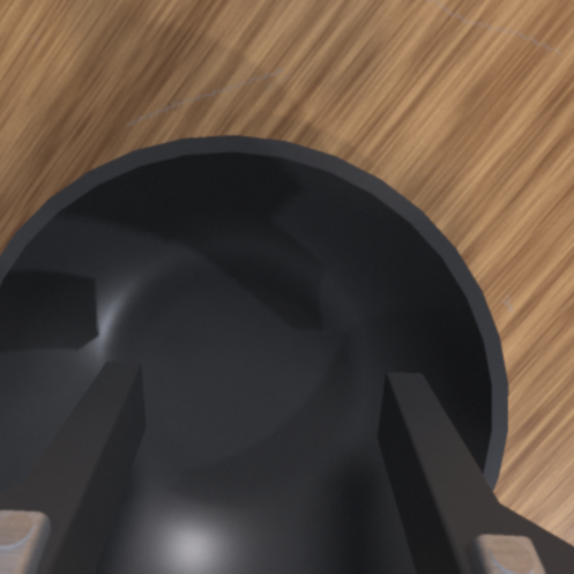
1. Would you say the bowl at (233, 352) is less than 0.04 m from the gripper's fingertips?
Yes
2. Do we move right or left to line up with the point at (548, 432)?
To reach the point at (548, 432), the hand has to go right.
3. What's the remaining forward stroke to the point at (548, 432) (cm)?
The axial distance from the jaws to the point at (548, 432) is 2 cm.
